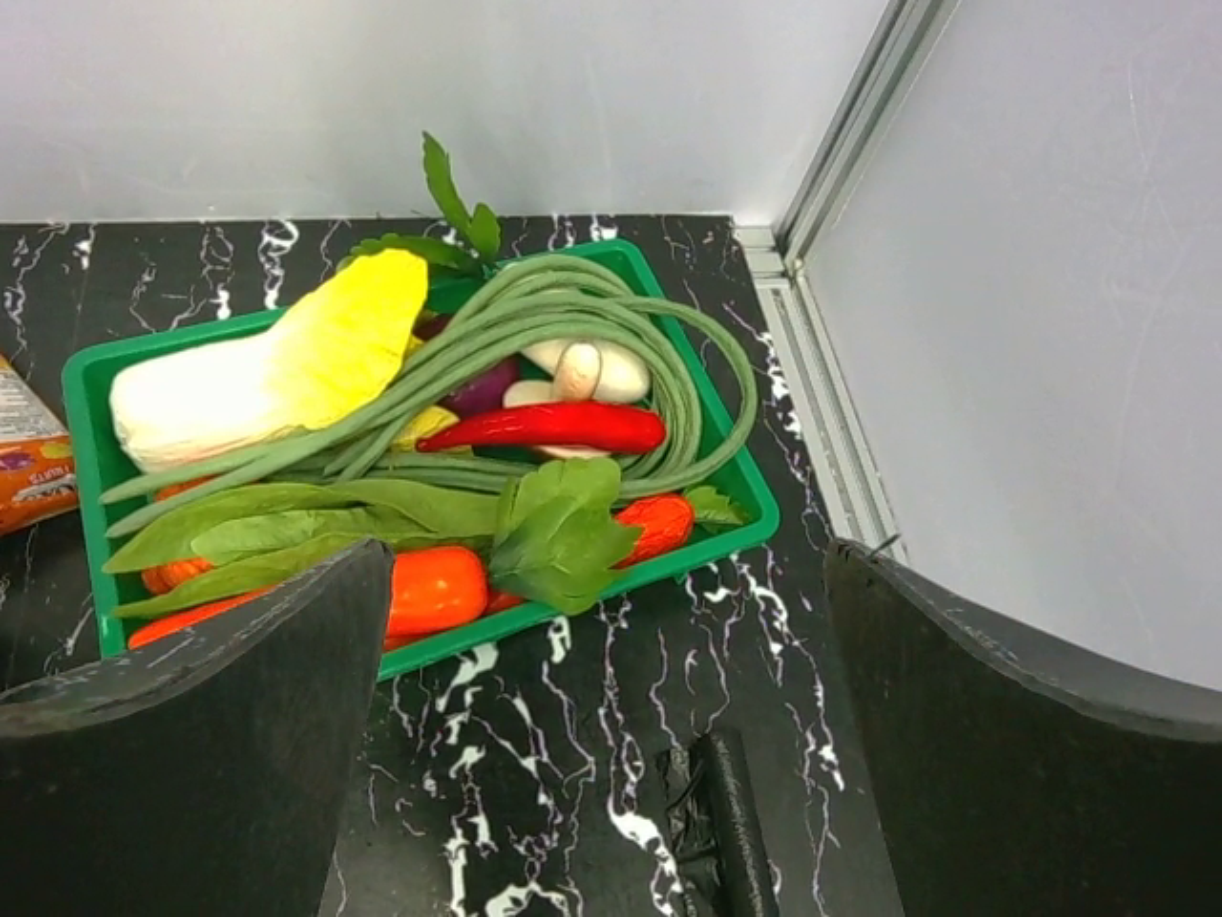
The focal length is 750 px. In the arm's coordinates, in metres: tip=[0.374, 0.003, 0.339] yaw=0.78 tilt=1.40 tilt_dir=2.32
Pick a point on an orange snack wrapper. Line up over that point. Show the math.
Orange snack wrapper: pixel (27, 478)
Going straight down, the gripper lands at: (540, 787)
Error right in the image ≈ -0.306 m
Error up in the image ≈ 0.155 m
Image right, in the arm's axes = (cos(yaw), sin(yaw)) = (cos(0.78), sin(0.78)) = (0.711, 0.703)
Image up, in the arm's axes = (-sin(yaw), cos(yaw)) = (-0.703, 0.711)
Move = error right × image right + error up × image up = -0.306 × (0.711, 0.703) + 0.155 × (-0.703, 0.711) = (-0.327, -0.105) m
Goal = tip + move = (0.374, 0.003) + (-0.327, -0.105) = (0.047, -0.102) m
Length of the move = √((-0.327)² + (-0.105)²) = 0.343 m
Lined up to begin with (within 0.02 m)? 0.343 ≥ 0.02, so no
